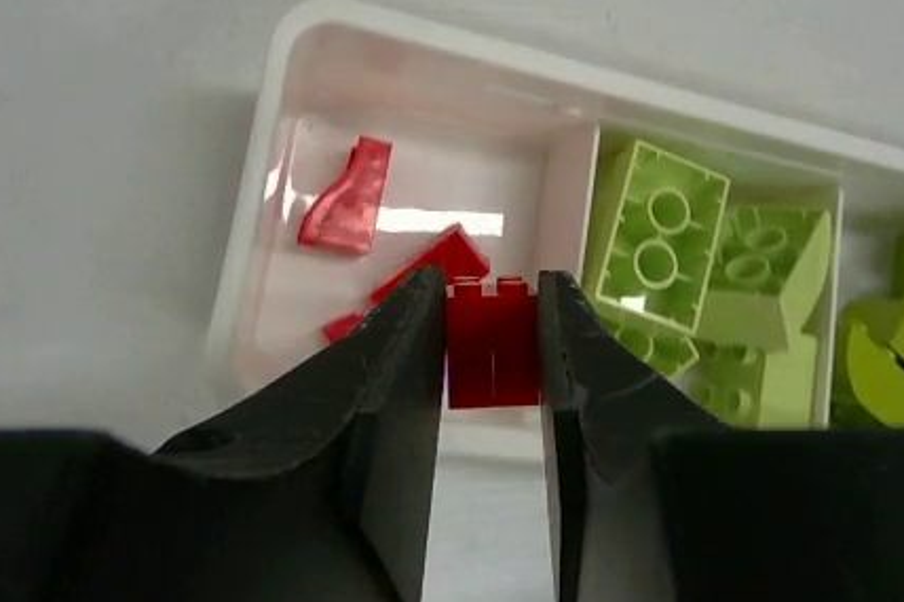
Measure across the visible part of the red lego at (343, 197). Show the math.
Real size: about 2.9 cm
Opposite edges: (333, 249), (353, 149)
Size in pixels = sqrt((353 - 333)^2 + (249 - 149)^2) = 102 px
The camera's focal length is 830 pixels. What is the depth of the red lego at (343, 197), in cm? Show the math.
Depth = focal length * real size / size in pixels = 830 * 2.9 / 102 = 23.6 cm
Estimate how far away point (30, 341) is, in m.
0.213
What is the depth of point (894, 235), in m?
0.311
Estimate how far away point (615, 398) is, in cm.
8.8
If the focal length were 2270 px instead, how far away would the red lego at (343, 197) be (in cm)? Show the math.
Depth = focal length * real size / size in pixels = 2270 * 2.9 / 102 = 64.5 cm
